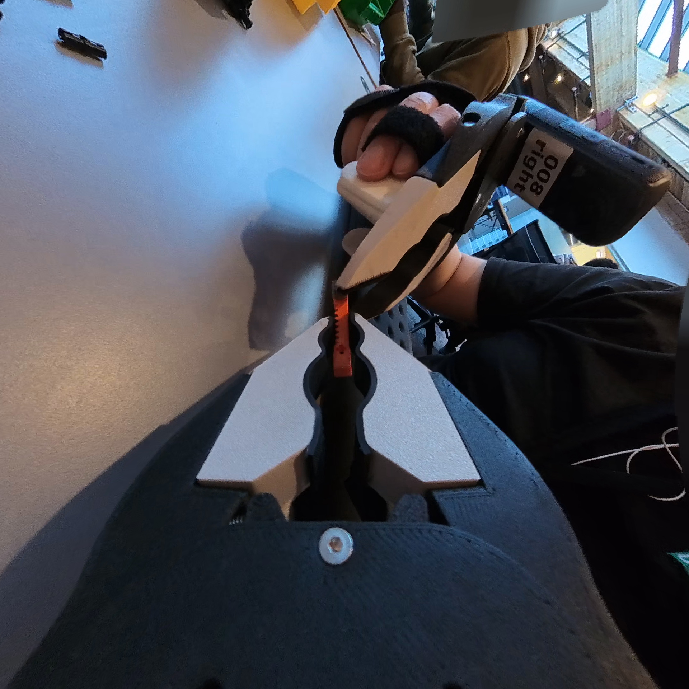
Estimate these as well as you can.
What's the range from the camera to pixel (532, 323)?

0.364 m

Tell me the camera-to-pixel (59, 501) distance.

0.083 m

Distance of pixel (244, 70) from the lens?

0.228 m

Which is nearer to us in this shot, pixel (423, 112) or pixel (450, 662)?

Pixel (450, 662)

